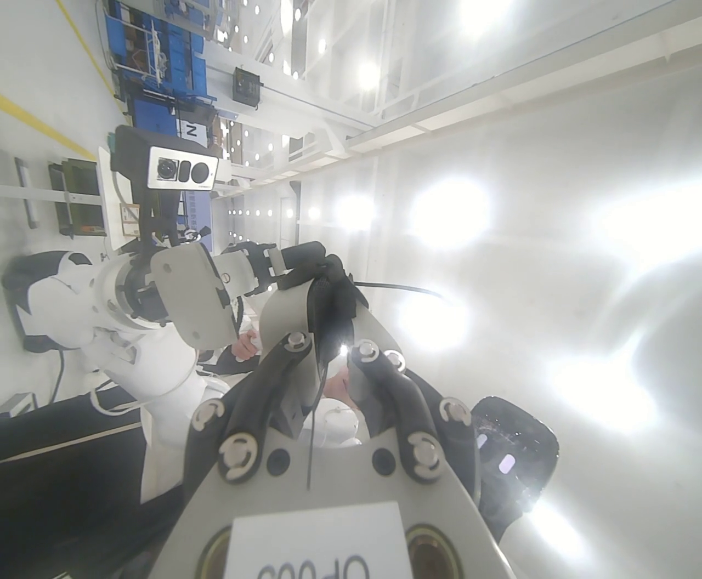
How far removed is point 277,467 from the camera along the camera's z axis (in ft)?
0.208

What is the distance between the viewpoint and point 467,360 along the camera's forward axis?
2425 mm

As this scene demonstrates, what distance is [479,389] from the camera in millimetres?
2346

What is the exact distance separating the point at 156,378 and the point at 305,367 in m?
0.316

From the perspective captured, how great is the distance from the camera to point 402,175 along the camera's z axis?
2.836m

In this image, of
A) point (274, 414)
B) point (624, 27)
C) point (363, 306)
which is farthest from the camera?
point (624, 27)

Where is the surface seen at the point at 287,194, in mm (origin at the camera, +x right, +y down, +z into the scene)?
(-1145, -2099, 5531)

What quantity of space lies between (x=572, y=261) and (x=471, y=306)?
807mm

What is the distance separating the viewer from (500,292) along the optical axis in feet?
6.758

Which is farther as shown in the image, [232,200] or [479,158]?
[232,200]

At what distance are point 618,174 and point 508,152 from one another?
699 mm

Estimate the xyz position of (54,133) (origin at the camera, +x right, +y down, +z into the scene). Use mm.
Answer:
(-2369, -1287, 2041)

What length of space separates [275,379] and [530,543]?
3264 mm

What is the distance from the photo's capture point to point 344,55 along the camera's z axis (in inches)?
144.08

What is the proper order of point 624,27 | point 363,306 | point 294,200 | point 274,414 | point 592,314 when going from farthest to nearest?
1. point 294,200
2. point 592,314
3. point 624,27
4. point 363,306
5. point 274,414

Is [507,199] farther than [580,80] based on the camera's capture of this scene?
Yes

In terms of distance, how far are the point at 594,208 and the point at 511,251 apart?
0.523 metres

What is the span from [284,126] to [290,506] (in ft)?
12.385

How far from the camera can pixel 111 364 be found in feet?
0.910

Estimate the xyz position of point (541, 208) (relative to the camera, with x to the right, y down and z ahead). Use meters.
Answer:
(1.477, -0.576, 1.772)

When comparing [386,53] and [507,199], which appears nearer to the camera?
[507,199]

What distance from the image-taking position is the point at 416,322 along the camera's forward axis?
2.784 m

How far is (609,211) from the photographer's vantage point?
148.3cm
